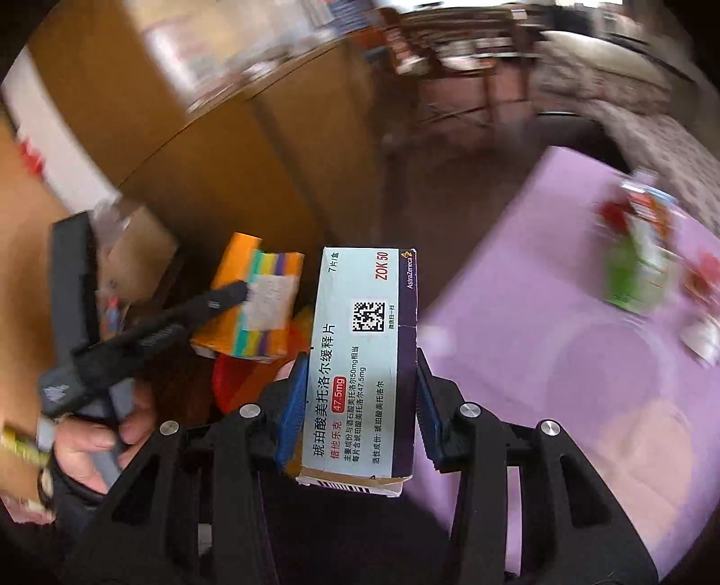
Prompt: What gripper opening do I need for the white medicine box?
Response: 0.042 m.

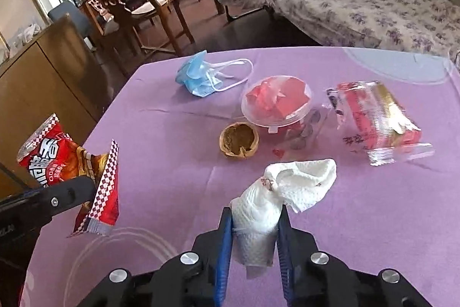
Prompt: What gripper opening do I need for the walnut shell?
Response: 0.032 m.

